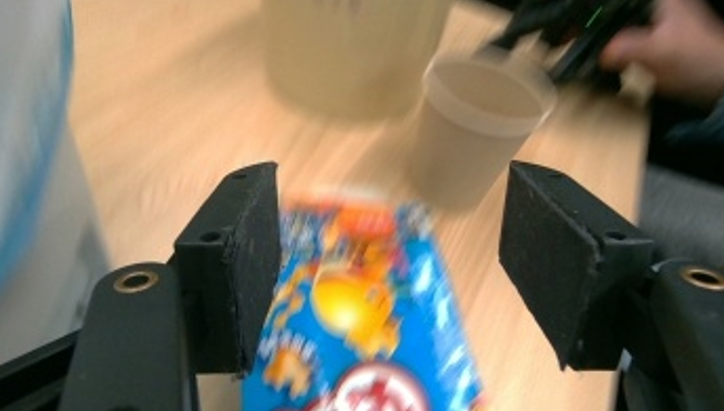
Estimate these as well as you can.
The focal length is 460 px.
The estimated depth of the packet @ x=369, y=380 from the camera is twenty centimetres.
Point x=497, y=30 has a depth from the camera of fifty-one centimetres.
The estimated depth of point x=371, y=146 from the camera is thirty-four centimetres.
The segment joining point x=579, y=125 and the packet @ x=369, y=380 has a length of thirty-two centimetres.
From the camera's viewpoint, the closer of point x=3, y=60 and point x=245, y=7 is point x=3, y=60.
